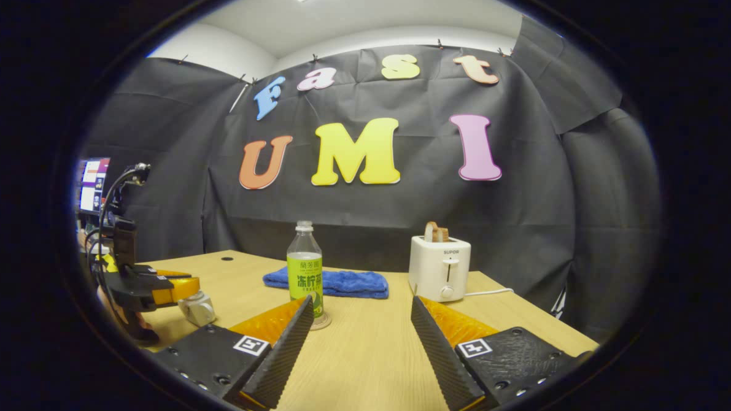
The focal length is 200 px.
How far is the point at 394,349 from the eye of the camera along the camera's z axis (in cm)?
24.1

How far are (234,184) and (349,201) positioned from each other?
0.755 m

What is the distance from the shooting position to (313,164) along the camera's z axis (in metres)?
0.824

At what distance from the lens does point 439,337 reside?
0.079 metres

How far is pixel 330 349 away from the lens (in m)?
0.239

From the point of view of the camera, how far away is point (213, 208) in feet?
3.370

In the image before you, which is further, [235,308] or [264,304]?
[264,304]

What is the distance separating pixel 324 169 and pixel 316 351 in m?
0.719

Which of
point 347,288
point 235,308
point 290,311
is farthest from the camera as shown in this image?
point 347,288

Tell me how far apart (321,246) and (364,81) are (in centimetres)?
95.5

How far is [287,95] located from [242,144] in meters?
0.460

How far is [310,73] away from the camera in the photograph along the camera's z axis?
1011 mm

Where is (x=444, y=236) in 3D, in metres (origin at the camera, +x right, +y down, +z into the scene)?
(0.207, 0.091, 0.485)

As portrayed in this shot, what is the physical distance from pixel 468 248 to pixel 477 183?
0.339 metres

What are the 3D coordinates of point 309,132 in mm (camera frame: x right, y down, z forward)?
(-273, -404, 875)

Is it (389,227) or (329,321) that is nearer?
(329,321)

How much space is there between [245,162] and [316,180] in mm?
564

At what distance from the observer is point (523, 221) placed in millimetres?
545

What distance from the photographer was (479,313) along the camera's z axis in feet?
1.080

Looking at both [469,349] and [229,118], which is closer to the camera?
[469,349]

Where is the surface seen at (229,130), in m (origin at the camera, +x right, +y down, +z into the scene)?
(-1.019, -0.658, 1.128)

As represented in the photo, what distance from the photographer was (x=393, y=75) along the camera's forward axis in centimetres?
81.2

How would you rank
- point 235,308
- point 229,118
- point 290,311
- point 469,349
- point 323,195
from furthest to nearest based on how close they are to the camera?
point 229,118, point 323,195, point 235,308, point 290,311, point 469,349
